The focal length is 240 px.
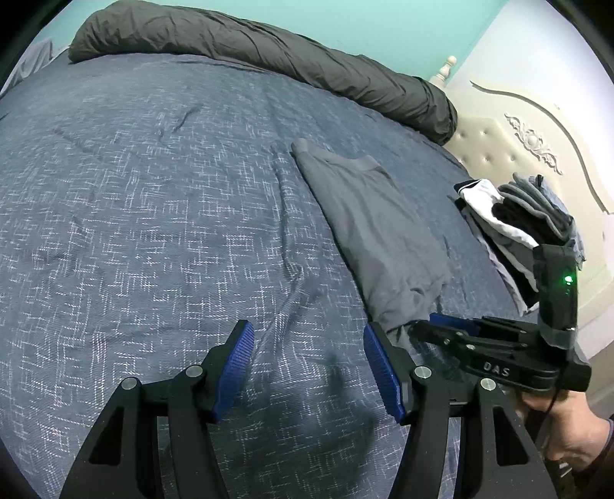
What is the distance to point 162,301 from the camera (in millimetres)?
130

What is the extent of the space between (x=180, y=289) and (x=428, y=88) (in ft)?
4.188

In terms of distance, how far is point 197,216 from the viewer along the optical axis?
0.582ft

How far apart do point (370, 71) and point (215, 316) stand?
1.085 meters

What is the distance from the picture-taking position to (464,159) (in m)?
0.880

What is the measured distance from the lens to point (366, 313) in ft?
0.660

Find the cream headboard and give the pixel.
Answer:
(537, 153)

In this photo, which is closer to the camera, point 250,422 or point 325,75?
point 250,422

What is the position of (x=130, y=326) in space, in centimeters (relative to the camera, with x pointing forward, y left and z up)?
(11.1, 10.9, -4.1)

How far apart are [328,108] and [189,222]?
60.7cm

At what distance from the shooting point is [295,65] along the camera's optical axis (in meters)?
0.621

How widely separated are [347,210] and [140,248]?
0.714ft

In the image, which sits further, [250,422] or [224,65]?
[224,65]

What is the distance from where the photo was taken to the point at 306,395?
0.441 feet

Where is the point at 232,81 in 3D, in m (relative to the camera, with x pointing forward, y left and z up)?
(0.429, 0.180, 0.430)

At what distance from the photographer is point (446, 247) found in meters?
0.366

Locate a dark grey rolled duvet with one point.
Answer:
(268, 50)

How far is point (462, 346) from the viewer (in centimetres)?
13.7
